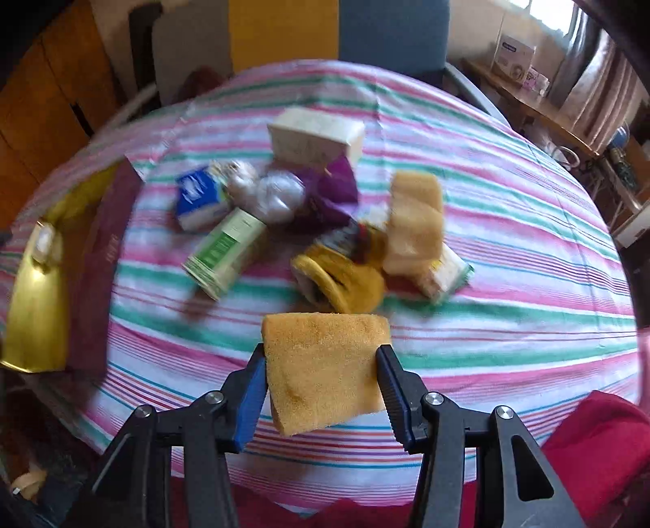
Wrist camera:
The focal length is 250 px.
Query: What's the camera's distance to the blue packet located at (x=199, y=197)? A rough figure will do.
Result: around 22 cm
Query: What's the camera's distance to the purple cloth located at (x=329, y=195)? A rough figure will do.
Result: around 20 cm
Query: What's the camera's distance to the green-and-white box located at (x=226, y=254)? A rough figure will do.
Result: around 20 cm
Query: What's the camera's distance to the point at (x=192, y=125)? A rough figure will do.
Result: around 33 cm
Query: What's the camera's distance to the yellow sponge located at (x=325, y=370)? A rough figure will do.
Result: around 11 cm
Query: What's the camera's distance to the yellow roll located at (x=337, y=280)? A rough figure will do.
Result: around 18 cm
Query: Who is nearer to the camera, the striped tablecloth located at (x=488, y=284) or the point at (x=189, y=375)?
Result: the point at (x=189, y=375)
